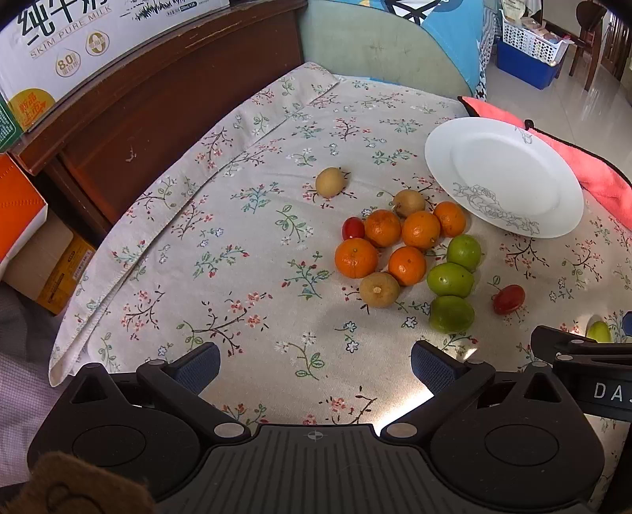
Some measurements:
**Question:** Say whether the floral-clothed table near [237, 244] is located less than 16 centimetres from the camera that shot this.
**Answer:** No

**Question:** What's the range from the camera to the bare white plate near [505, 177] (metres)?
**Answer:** Somewhere near 0.273 metres.

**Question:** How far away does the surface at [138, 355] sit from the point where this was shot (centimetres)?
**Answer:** Depth: 22.0 centimetres.

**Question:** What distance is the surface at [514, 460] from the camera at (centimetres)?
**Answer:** Approximately 4.2 centimetres.

